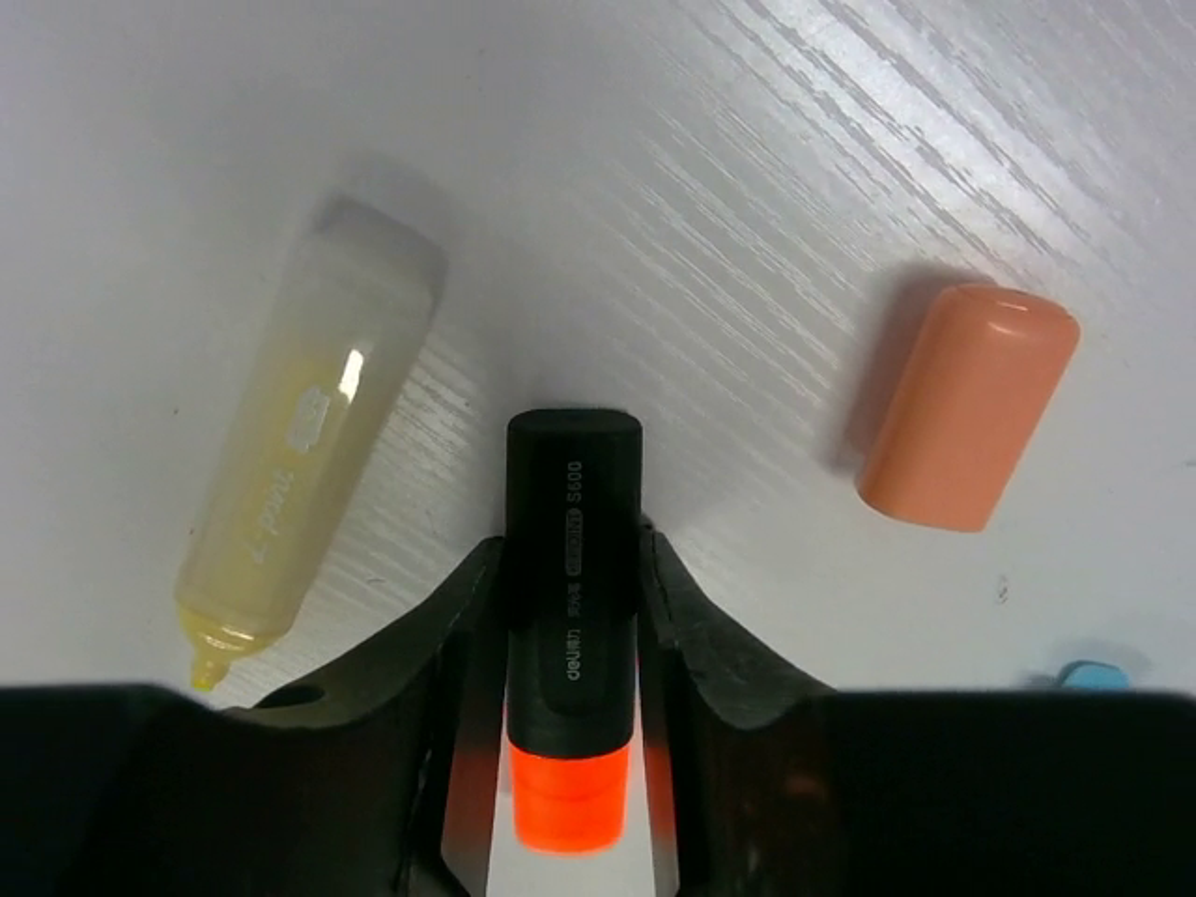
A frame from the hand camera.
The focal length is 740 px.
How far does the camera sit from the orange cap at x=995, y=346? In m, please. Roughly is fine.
~0.11 metres
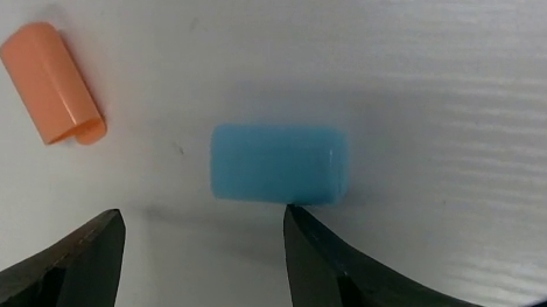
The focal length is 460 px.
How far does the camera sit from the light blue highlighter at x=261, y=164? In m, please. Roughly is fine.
~0.15 metres
